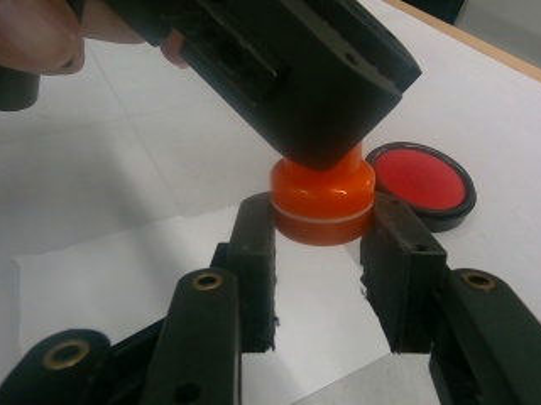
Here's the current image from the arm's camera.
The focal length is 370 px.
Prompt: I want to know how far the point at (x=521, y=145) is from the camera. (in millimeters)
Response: It's roughly 276 mm from the lens.

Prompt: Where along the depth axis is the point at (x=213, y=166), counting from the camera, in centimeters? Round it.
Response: Roughly 23 cm.

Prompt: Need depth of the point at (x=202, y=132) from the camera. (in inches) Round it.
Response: 10 in, roughly.

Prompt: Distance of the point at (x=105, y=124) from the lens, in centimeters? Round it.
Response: I'd estimate 25 cm.

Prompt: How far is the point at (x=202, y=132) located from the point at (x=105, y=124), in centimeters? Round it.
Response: About 6 cm apart.

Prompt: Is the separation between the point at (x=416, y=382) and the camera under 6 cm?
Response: No.

